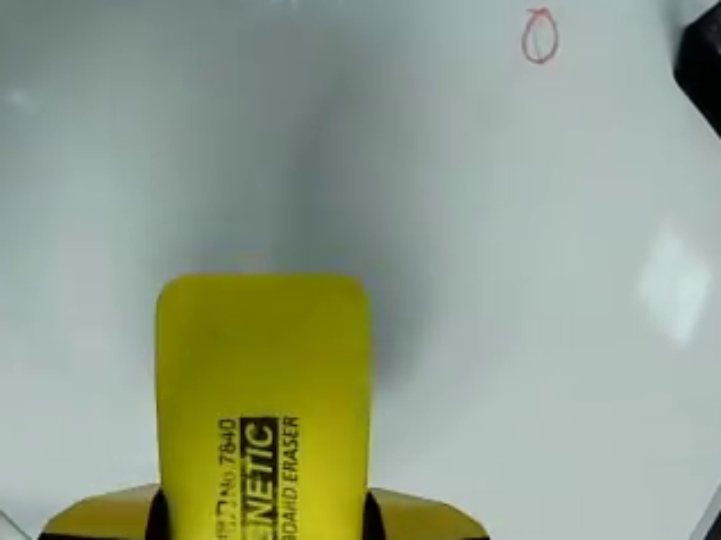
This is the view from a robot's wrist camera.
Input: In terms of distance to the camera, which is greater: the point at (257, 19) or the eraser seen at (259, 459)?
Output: The point at (257, 19)
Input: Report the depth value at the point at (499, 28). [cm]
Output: About 21.7 cm
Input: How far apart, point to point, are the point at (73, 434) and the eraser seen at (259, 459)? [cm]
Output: About 11.7 cm
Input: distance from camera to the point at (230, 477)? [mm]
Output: About 86 mm
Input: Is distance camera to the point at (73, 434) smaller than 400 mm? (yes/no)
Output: Yes
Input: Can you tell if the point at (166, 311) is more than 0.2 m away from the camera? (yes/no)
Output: No
